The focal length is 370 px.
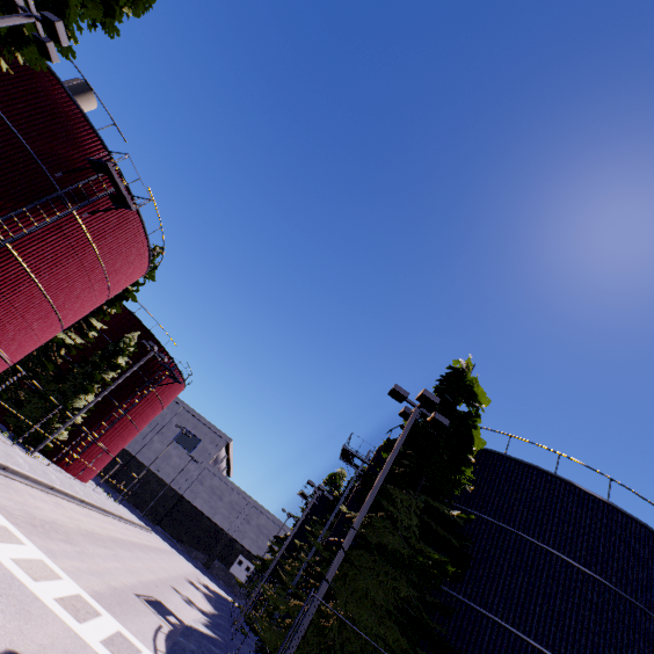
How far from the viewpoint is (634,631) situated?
41.8 ft

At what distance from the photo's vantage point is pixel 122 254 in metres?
22.1

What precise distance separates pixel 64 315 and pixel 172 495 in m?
47.7

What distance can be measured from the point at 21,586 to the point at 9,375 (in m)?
23.6

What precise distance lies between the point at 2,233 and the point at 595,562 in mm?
27514

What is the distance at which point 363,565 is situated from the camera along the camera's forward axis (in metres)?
12.0

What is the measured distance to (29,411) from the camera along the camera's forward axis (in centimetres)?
2730

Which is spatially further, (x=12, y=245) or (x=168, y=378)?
(x=168, y=378)

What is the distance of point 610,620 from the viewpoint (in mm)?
12849

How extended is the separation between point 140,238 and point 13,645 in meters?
20.3

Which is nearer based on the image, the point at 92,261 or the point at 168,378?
the point at 92,261

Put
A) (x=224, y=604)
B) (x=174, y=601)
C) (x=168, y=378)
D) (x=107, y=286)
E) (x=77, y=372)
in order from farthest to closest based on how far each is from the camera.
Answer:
(x=168, y=378), (x=224, y=604), (x=77, y=372), (x=107, y=286), (x=174, y=601)

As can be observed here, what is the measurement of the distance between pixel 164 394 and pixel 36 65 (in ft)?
99.2

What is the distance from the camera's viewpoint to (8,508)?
1240 cm

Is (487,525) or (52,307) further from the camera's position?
(52,307)

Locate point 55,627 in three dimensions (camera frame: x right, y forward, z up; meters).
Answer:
(-5.25, 7.73, -5.82)

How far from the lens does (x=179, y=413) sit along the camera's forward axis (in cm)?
6674

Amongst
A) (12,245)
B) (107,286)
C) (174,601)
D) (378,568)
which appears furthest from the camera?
(107,286)

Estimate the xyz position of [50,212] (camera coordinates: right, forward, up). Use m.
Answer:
(-12.88, 17.79, 5.40)

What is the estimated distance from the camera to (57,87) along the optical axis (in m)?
17.2

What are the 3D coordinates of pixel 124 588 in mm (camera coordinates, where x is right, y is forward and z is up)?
(-7257, 14208, -9412)

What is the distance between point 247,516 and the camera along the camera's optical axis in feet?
200

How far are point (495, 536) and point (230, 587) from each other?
5483 cm
